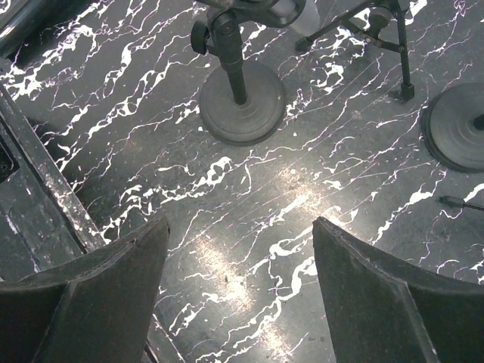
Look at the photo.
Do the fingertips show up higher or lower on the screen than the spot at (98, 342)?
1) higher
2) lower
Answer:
1)
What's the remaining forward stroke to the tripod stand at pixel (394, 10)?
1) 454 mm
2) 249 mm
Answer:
2)
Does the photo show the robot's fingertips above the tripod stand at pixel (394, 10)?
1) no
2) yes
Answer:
1)
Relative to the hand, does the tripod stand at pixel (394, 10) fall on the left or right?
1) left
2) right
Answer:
2)
